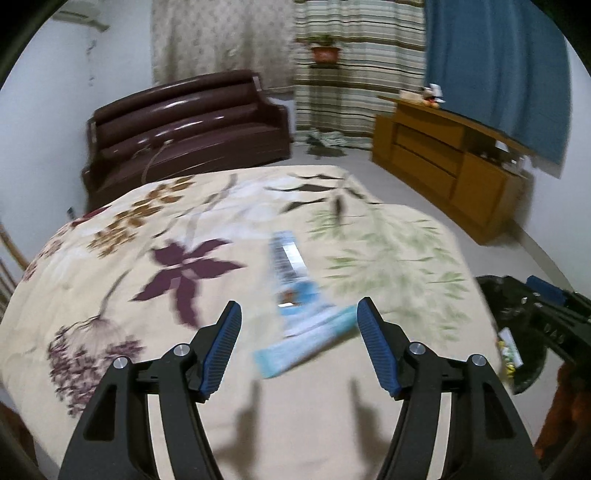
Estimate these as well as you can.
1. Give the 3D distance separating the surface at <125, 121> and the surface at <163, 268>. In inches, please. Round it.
89 in.
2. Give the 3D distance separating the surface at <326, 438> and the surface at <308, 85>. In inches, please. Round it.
105 in.
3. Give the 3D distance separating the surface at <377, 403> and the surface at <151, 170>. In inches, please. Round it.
74 in.
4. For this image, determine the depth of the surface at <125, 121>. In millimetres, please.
1421 mm.
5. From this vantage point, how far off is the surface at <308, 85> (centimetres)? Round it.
199 cm.
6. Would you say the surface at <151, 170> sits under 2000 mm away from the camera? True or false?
True.
